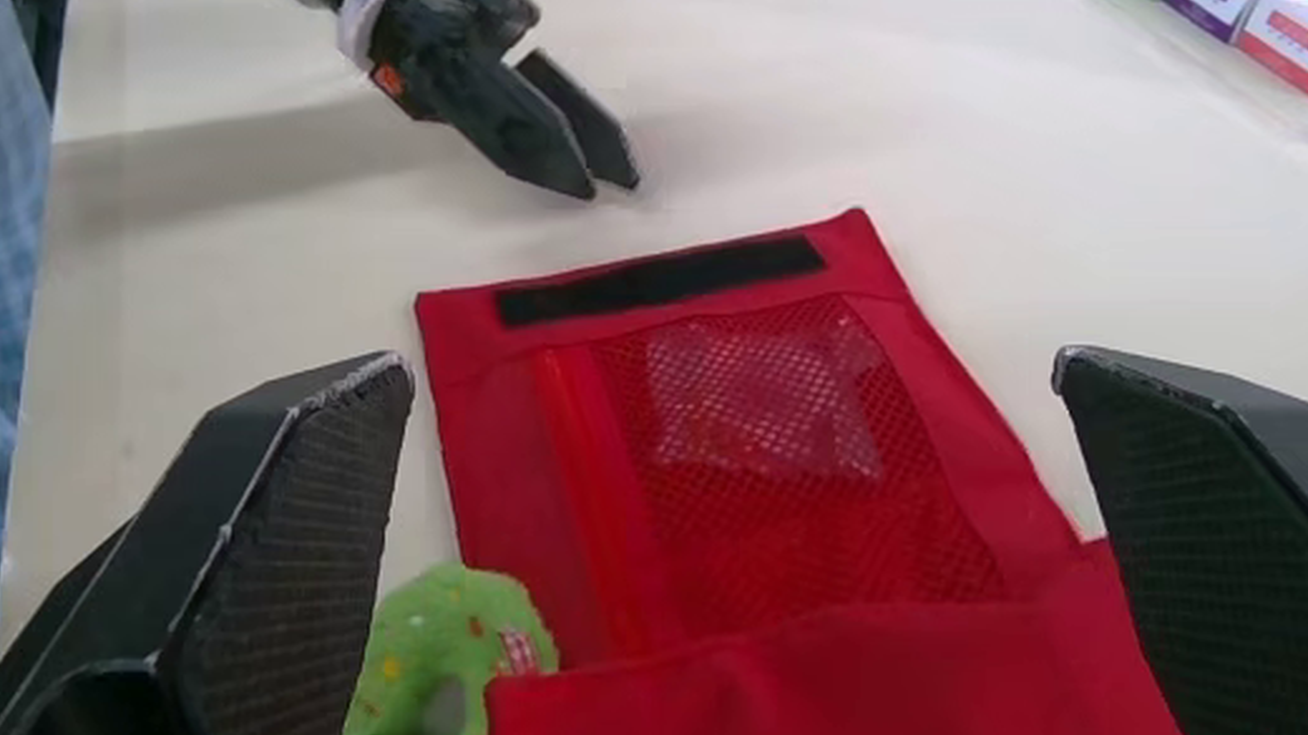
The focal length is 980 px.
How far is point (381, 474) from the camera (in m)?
0.095
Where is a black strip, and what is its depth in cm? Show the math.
Location: (662, 280)
Edges: (500, 311), (816, 251)
Span in pixels = √((816 − 500)² + (311 − 251)²) = 322 px
Physical span ≈ 12.5 cm
Depth = focal length × physical span / span in pixels = 980 × 12.5 / 322 = 38.0 cm
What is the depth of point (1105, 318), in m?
0.371
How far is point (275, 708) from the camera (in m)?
0.068
